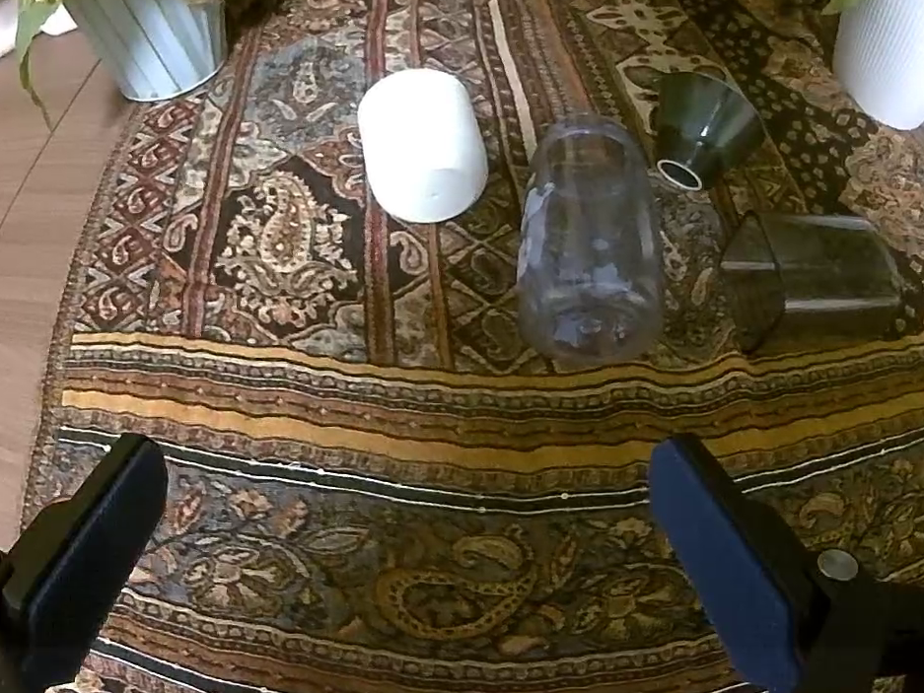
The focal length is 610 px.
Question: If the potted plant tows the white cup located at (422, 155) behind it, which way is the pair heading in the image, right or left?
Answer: right

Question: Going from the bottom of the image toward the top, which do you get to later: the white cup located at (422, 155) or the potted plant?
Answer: the potted plant

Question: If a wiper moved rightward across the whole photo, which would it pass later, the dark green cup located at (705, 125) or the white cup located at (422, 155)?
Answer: the dark green cup

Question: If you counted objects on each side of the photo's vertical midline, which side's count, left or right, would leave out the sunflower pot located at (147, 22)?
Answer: right

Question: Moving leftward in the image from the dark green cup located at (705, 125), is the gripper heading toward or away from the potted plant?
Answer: away from

